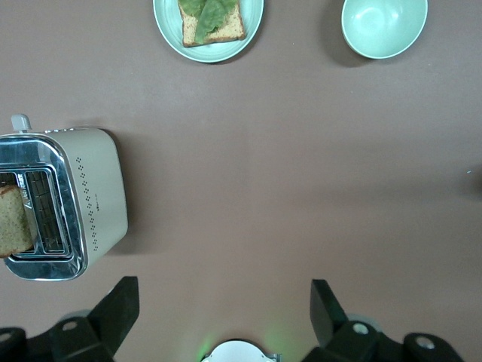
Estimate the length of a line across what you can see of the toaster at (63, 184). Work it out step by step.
Real span ≈ 25.7 cm
Edge pixels: (63, 129), (63, 279)
Apparent span = 279 − 129 = 150 px
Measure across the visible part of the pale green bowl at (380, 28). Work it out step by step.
Real span ≈ 12.8 cm
Edge pixels: (342, 29), (422, 29)
Apparent span = 422 − 342 = 80 px
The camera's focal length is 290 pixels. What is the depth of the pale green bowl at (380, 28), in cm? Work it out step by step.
Distance from the camera = focal length × real span / apparent span = 290 × 12.8 / 80 = 46.4 cm
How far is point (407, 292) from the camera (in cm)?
64.8
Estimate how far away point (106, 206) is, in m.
0.549
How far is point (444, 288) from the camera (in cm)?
63.9
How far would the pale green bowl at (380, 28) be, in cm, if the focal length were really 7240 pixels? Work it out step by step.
Distance from the camera = focal length × real span / apparent span = 7240 × 12.8 / 80 = 1158.4 cm
